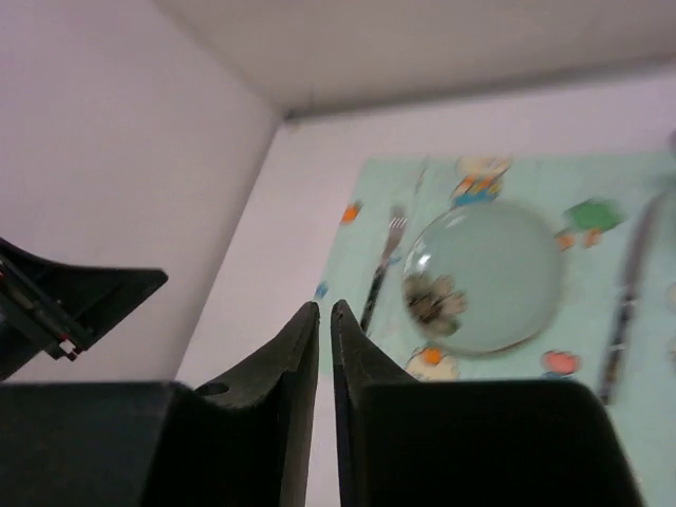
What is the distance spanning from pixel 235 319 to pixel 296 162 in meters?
0.353

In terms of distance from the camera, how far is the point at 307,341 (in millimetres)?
106

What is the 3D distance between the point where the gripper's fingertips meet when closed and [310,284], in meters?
0.569

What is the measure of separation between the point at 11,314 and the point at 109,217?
1.479 ft

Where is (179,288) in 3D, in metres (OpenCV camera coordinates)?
(-0.315, 0.063, 0.815)

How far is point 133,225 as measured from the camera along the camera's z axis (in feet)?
2.425

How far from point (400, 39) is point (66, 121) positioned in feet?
1.746

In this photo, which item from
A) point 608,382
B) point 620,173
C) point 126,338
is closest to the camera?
point 608,382

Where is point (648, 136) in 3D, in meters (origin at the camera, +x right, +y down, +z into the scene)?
(0.369, -0.143, 0.494)

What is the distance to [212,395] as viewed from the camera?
71 millimetres

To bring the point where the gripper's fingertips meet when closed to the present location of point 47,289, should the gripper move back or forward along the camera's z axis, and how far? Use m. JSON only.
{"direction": "forward", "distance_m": 0.167}

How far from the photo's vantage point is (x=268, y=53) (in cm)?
72.6

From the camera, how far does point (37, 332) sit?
307mm

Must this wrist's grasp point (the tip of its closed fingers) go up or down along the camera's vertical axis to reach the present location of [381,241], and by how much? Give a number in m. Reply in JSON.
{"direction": "up", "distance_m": 0.043}

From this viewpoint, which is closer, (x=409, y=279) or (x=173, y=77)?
(x=409, y=279)

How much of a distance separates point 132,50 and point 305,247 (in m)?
0.453

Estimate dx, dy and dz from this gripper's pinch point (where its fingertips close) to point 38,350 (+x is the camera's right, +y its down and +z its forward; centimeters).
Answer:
(-23.0, 5.4, 17.2)

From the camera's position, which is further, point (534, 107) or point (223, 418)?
point (534, 107)

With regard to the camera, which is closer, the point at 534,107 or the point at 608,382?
the point at 608,382

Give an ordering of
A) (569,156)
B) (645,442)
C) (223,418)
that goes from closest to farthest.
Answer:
1. (223,418)
2. (645,442)
3. (569,156)

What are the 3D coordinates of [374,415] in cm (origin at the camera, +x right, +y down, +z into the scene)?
(0.3, 1.2, 3.2)

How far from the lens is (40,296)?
1.012 feet

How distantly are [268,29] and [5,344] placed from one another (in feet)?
1.918

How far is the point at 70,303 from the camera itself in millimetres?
324

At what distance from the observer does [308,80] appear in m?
0.760

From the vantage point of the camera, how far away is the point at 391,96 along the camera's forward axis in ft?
2.388

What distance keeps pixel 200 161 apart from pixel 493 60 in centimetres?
55.5
